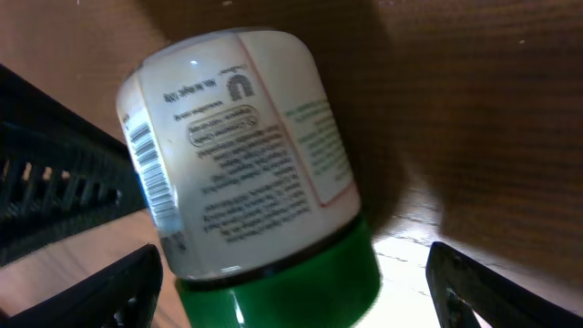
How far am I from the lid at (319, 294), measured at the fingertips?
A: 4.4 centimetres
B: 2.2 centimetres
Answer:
B: 2.2 centimetres
